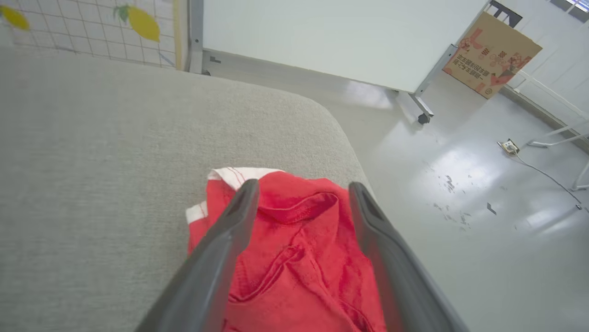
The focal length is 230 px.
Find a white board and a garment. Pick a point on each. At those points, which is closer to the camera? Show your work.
White board: at (375, 42), depth ≈ 96.6 cm
Garment: at (303, 289), depth ≈ 15.5 cm
Depths: 15.5 < 96.6
Closer to the camera: garment
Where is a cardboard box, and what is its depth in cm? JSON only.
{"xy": [495, 51], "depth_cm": 161.9}
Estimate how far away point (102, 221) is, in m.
0.17
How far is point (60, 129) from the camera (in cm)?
20.6
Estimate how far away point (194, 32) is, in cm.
79.5
